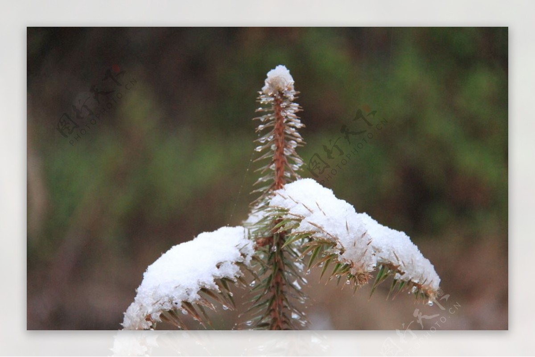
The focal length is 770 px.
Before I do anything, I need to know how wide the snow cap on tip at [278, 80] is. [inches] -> Somewhere near 0.9in.
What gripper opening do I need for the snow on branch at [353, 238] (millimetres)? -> My estimate is 46mm.
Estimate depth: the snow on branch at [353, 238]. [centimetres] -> It's roughly 52.9cm from the lens.
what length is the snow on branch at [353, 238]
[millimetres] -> That's around 133mm.
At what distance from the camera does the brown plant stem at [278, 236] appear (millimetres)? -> 562mm, roughly.
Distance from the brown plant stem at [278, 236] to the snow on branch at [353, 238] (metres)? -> Straight line: 0.060m.
